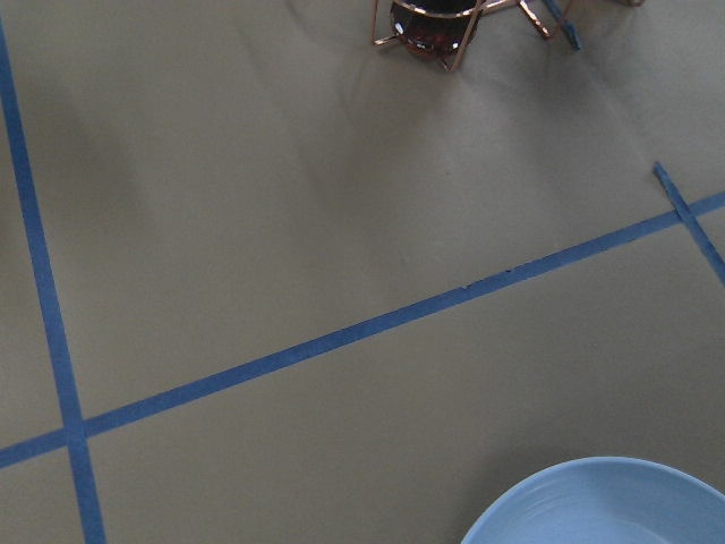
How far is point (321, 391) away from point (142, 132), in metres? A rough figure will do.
Roughly 0.21 m in a straight line.
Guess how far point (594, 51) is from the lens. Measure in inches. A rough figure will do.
Depth: 16 in.
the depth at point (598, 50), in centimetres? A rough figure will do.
Approximately 40 cm.
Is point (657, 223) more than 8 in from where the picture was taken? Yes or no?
Yes.
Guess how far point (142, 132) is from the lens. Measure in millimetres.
Looks like 348 mm.
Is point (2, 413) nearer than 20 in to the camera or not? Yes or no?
Yes.
